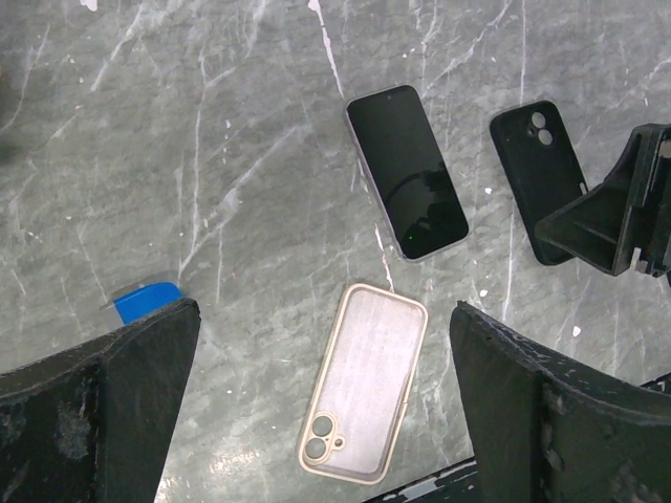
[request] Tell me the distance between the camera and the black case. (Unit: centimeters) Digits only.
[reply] 43.2
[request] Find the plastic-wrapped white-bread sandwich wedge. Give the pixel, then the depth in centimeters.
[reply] plastic-wrapped white-bread sandwich wedge not visible
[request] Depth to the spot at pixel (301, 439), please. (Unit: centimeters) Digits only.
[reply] 35.2
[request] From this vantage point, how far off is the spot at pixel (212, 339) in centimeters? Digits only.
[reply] 34.6
